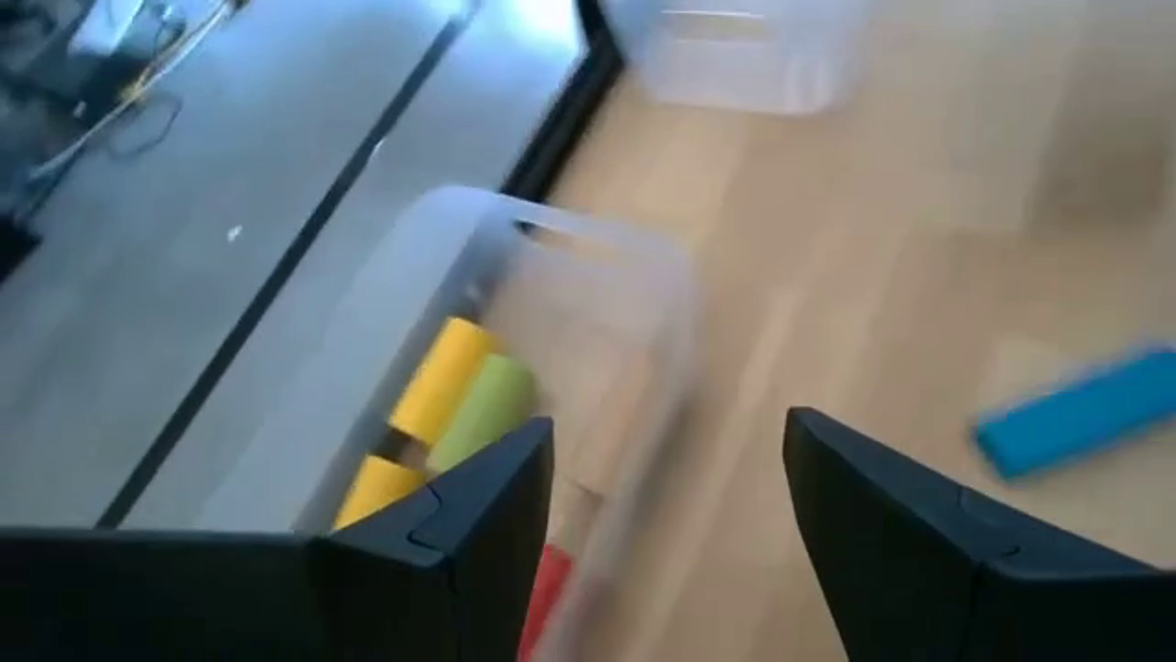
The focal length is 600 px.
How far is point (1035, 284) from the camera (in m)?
0.261
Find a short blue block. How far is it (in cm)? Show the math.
Position in the image: (1068, 423)
Edges: (1070, 384), (1098, 448)
Apparent size = √((1098 − 1070)² + (448 − 384)²) = 70 px
Real size ≈ 2.5 cm
Distance from the camera = focal length × real size / apparent size = 600 × 2.5 / 70 = 21.4 cm
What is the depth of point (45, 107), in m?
2.371
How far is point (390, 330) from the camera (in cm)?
28.8
